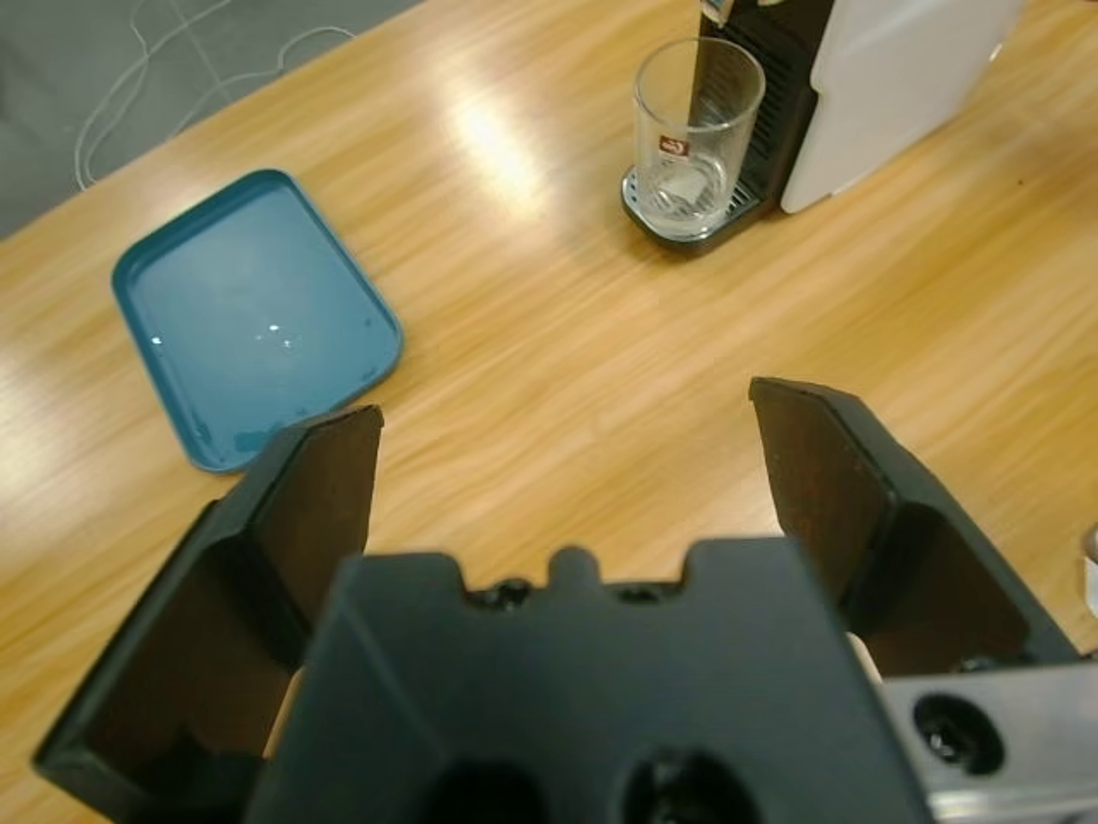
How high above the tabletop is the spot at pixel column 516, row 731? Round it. 11 inches
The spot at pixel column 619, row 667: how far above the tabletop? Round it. 11 inches
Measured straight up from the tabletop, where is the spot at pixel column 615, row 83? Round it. 0 inches
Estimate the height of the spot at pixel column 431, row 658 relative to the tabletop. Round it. 11 inches
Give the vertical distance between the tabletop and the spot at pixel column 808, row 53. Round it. 5 inches
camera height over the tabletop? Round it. 13 inches
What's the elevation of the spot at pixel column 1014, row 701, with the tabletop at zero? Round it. 10 inches
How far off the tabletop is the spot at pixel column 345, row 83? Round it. 0 inches
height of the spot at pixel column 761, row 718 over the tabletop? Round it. 11 inches
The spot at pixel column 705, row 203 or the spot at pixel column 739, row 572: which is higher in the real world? the spot at pixel column 739, row 572
